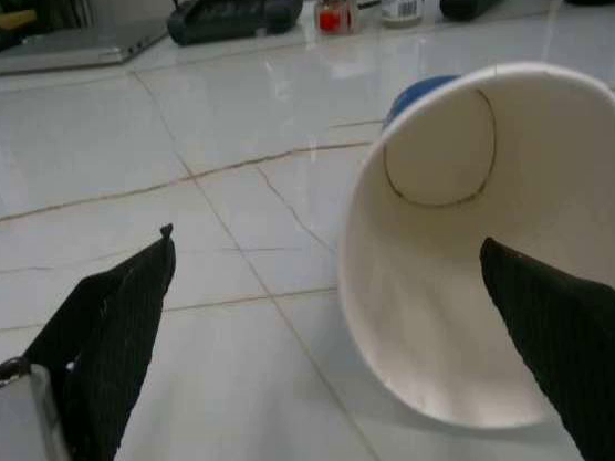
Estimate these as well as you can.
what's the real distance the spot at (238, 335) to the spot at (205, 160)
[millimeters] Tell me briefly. I'd say 156 millimetres.
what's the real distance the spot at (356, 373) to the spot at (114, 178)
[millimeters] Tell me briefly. I'd say 242 millimetres.
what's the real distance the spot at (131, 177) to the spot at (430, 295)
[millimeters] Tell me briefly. I'd say 242 millimetres.
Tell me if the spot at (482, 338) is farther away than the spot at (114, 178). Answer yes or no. No.
